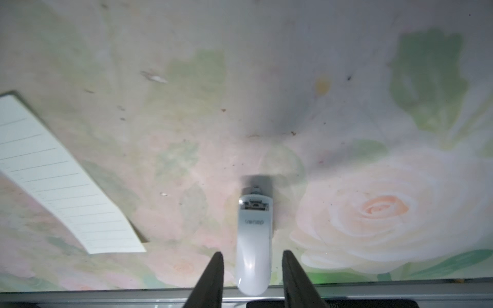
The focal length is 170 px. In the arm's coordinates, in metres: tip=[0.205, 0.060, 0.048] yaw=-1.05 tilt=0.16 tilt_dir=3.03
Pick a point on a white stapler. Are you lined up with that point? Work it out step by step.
White stapler: at (254, 238)
Spot straight below the gripper: (251, 243)
Gap right in the image: about 0.001 m
Gap up in the image: about 0.003 m
Image right, in the arm's axes = (cos(yaw), sin(yaw)) = (cos(-1.05), sin(-1.05)) = (0.498, -0.867)
Image up, in the arm's axes = (-sin(yaw), cos(yaw)) = (0.867, 0.498)
Move = gap right * image right + gap up * image up = 0.001 * (0.498, -0.867) + 0.003 * (0.867, 0.498) = (0.003, 0.001) m
New position = tip + move = (0.205, 0.060) + (0.003, 0.001) = (0.208, 0.061) m
Distance to move = sqrt(0.003^2 + 0.001^2) = 0.003 m
Lined up (within 0.02 m)? 0.003 < 0.02, so yes
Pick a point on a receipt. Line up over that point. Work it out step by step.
Receipt: at (60, 181)
Spot straight below the gripper: (251, 243)
Gap right in the image: about -0.150 m
Gap up in the image: about 0.008 m
Image right, in the arm's axes = (cos(yaw), sin(yaw)) = (cos(-1.05), sin(-1.05)) = (0.498, -0.867)
Image up, in the arm's axes = (-sin(yaw), cos(yaw)) = (0.867, 0.498)
Move = gap right * image right + gap up * image up = -0.150 * (0.498, -0.867) + 0.008 * (0.867, 0.498) = (-0.068, 0.134) m
New position = tip + move = (0.205, 0.060) + (-0.068, 0.134) = (0.137, 0.194) m
Distance to move = sqrt((-0.068)^2 + 0.134^2) = 0.150 m
Lined up before moving (within 0.02 m)? 0.150 >= 0.02, so no
